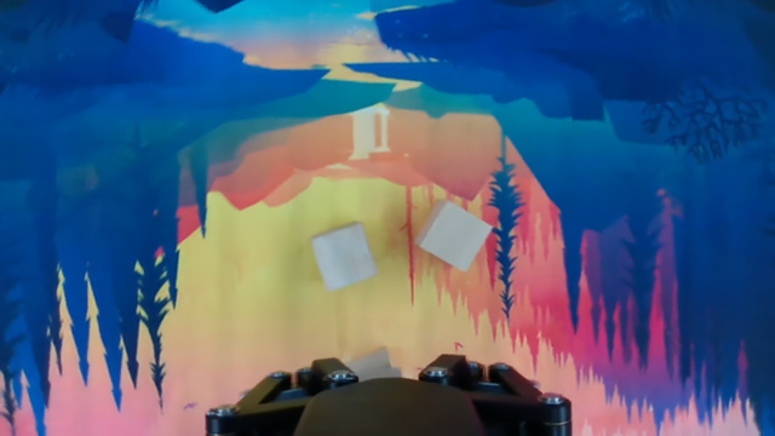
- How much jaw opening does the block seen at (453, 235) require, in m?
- Close to 0.033 m.
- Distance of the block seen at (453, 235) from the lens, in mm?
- The depth is 301 mm.
